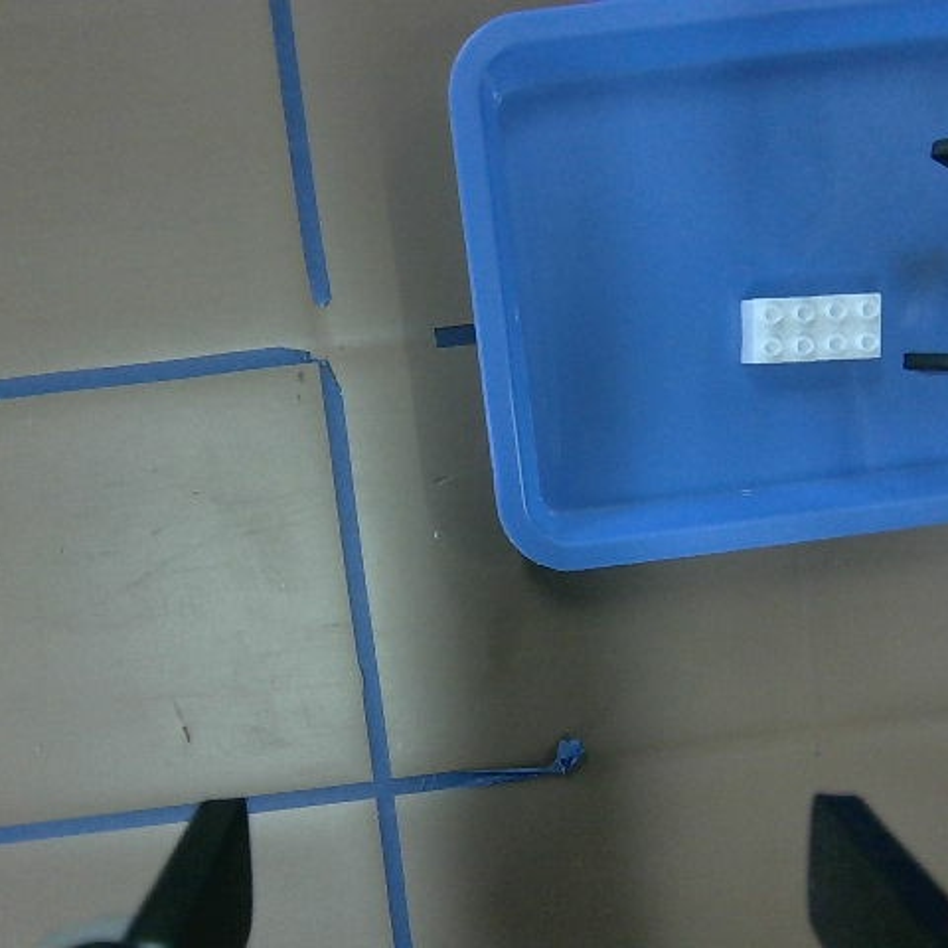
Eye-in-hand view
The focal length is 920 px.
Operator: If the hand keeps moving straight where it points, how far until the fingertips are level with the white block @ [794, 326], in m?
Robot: 0.310
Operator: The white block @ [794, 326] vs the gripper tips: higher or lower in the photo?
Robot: Higher
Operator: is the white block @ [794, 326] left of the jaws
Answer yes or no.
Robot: No
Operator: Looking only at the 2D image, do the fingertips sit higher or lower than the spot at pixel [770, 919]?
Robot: Higher
